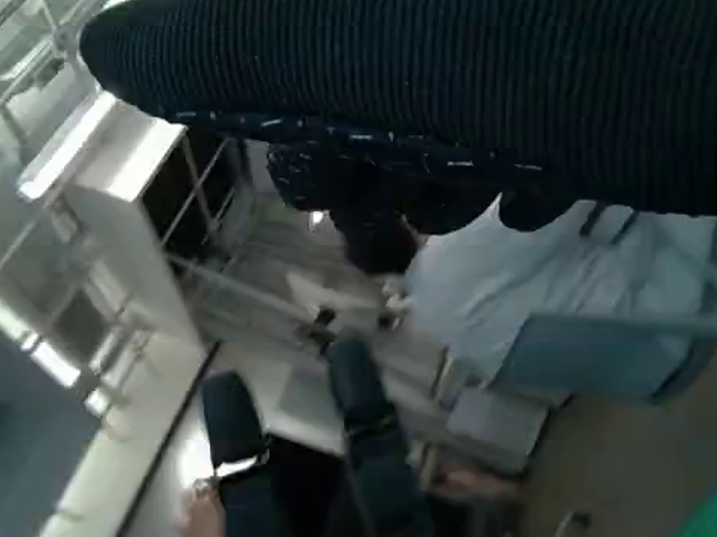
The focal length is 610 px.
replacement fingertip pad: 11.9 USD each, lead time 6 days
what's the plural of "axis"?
The plural of "axis" is "axes".
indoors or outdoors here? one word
Indoors
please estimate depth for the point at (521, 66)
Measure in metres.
0.06 m
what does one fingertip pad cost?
11.9 USD
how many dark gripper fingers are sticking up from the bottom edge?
There are two dark gripper fingers.
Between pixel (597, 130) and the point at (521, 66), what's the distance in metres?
0.01 m
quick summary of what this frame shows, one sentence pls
A blurry, tilted view with dark ribbed material across the top, white fabric by a grey panel on the right, and pale metal railings or frames on the left.
